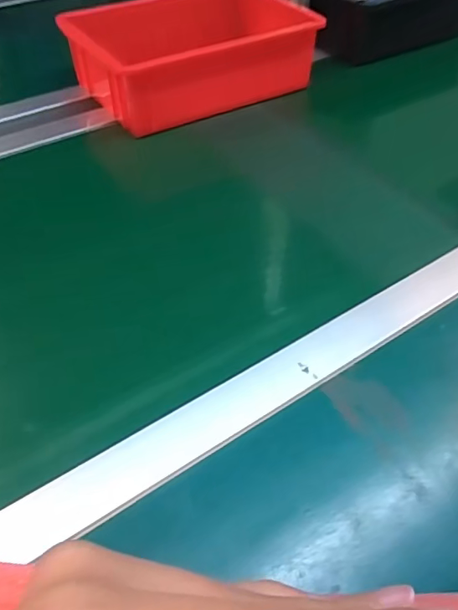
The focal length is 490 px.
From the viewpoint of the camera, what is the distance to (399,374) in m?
0.37

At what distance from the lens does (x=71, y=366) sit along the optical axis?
1.993 feet

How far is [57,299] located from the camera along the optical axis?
609 mm

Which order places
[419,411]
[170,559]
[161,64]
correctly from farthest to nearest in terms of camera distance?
[161,64] → [419,411] → [170,559]

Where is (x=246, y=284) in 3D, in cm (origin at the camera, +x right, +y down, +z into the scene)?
(2.5, -2.8, 68.8)

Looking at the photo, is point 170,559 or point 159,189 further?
point 159,189

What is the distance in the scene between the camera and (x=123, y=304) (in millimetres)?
649

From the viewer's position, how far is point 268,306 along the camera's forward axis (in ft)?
2.23

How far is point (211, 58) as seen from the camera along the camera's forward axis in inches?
23.58

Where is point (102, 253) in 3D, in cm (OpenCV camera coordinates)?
(-16.7, -6.7, 64.3)

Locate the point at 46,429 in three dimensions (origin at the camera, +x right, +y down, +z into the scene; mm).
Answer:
(-220, 150, 578)

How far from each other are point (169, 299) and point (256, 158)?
228mm

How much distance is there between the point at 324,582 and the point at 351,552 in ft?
0.08

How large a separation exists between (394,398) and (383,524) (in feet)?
0.30

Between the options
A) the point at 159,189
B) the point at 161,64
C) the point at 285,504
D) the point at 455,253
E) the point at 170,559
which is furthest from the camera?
the point at 159,189

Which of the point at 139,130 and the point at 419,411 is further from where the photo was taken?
the point at 139,130

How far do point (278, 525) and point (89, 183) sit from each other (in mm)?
495

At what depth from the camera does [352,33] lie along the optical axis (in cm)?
74.6

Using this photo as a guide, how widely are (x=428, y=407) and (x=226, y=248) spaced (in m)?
0.41

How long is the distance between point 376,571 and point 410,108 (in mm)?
1418

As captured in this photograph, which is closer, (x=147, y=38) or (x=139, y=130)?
(x=139, y=130)

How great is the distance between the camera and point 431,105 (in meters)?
1.40

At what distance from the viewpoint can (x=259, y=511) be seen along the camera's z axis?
0.945 ft
